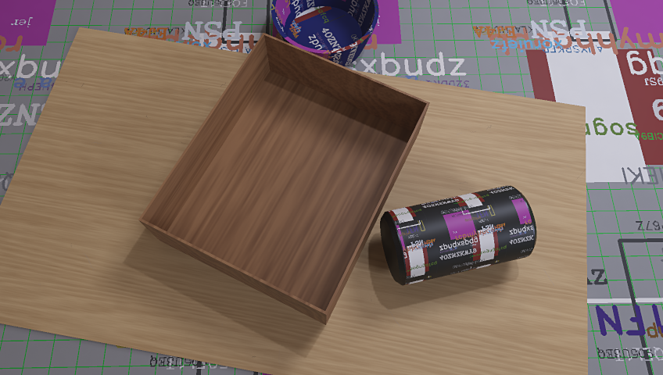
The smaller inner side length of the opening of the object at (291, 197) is 17 cm.
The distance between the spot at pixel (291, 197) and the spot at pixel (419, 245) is 14 cm.
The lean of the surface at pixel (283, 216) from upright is 90 deg.
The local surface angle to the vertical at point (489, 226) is 77 deg.
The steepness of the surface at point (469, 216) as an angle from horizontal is 9 deg.
